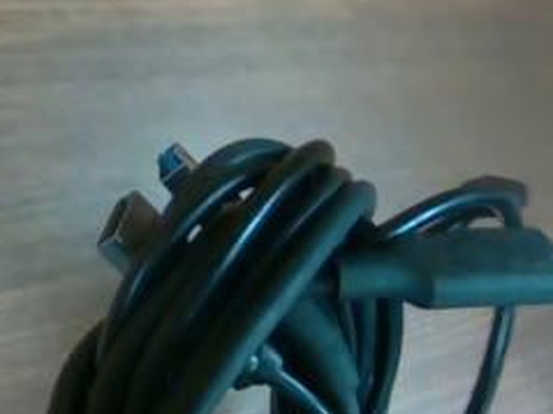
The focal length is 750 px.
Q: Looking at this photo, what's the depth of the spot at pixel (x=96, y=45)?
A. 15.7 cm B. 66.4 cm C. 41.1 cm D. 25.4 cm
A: D
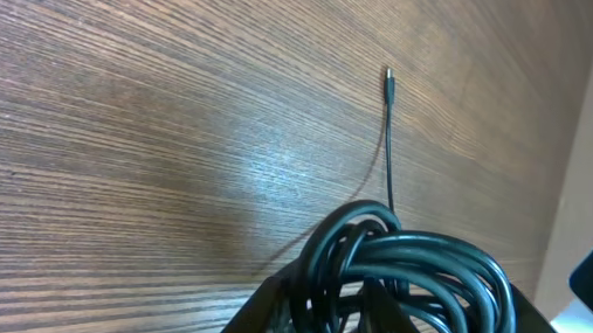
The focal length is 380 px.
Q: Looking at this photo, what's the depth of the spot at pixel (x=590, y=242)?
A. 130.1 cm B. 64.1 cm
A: B
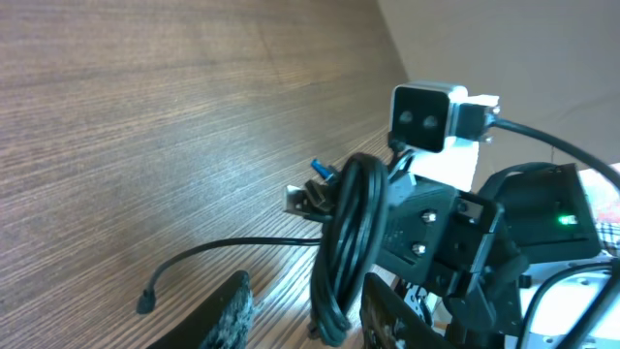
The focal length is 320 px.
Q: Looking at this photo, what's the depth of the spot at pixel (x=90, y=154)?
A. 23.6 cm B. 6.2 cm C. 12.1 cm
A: A
